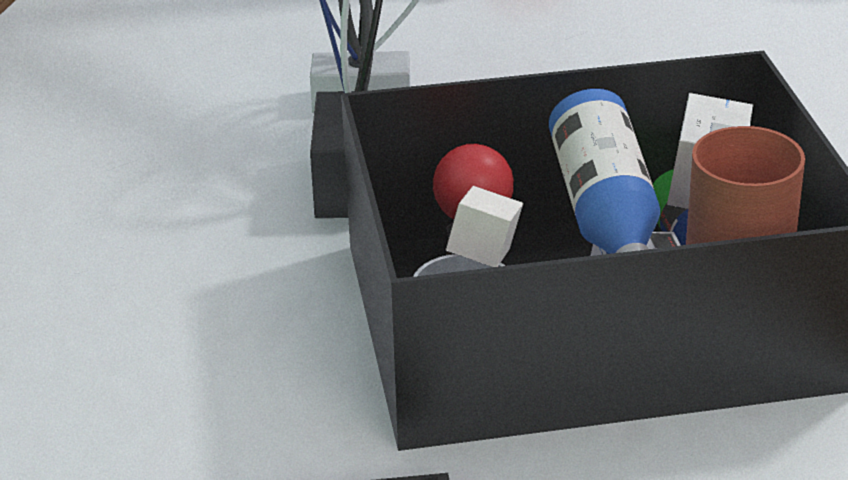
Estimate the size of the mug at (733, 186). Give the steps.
Physical span ≈ 8.9 cm
Edge pixels: (690, 183), (800, 191)
Span in pixels = sqrt((800 - 690)^2 + (191 - 183)^2) = 110 px
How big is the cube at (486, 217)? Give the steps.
Physical span ≈ 5.8 cm
Edge pixels: (473, 259), (494, 194)
Span in pixels = sqrt((494 - 473)^2 + (259 - 194)^2) = 68 px
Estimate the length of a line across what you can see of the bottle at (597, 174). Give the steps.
Physical span ≈ 6.8 cm
Edge pixels: (566, 184), (643, 161)
Span in pixels = sqrt((643 - 566)^2 + (184 - 161)^2) = 80 px
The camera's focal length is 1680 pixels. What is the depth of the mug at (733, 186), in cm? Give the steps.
Distance = focal length * physical span / span in pixels = 1680 * 8.9 / 110 = 135.9 cm
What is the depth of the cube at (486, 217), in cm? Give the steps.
Distance = focal length * physical span / span in pixels = 1680 * 5.8 / 68 = 143.3 cm
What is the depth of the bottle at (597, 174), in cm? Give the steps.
Distance = focal length * physical span / span in pixels = 1680 * 6.8 / 80 = 142.8 cm
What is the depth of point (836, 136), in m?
1.776
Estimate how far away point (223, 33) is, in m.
2.001
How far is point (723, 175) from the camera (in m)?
1.433
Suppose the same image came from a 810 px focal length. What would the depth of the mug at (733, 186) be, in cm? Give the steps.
Distance = focal length * physical span / span in pixels = 810 * 8.9 / 110 = 65.5 cm
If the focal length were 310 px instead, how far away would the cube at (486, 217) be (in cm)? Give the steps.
Distance = focal length * physical span / span in pixels = 310 * 5.8 / 68 = 26.4 cm
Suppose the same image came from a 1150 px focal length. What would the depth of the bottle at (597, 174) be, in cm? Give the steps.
Distance = focal length * physical span / span in pixels = 1150 * 6.8 / 80 = 97.8 cm
